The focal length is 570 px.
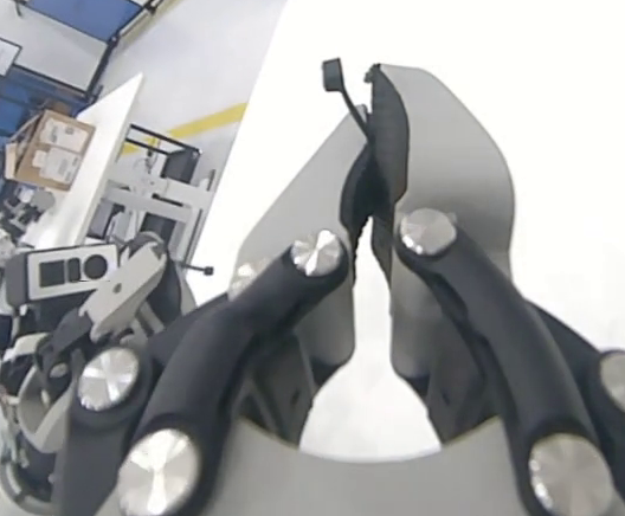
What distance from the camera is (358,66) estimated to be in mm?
529

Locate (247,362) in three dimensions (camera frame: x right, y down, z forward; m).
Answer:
(-0.007, 0.012, 0.079)

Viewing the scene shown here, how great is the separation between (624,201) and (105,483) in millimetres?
289

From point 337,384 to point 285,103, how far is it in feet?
1.150

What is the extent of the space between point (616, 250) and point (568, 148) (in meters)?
0.072

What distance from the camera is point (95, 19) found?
4814mm

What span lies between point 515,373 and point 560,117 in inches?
11.95

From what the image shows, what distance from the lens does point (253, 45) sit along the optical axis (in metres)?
2.466

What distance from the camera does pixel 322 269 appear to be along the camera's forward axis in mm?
82

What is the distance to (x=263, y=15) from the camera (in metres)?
2.457

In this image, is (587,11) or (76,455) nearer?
(76,455)

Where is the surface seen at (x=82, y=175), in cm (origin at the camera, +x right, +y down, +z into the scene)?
(-70.8, -28.2, 176.9)

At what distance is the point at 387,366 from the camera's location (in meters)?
0.405

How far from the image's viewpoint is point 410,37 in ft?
1.532

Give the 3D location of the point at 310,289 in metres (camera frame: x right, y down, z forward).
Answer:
(0.001, 0.003, 0.082)

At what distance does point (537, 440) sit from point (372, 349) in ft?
1.182

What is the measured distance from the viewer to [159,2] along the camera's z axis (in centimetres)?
425.0

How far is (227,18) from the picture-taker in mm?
2851

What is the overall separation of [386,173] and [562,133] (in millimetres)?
270
